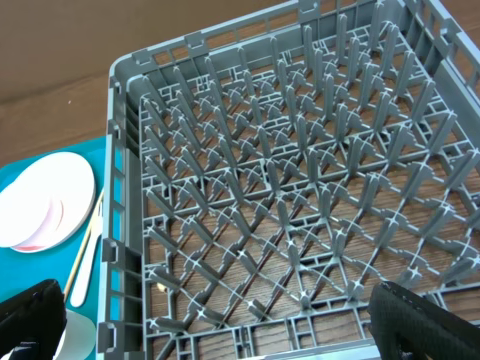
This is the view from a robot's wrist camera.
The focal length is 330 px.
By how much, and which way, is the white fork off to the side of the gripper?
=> Left by 20.1 centimeters
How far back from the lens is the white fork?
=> Approximately 47.3 centimeters
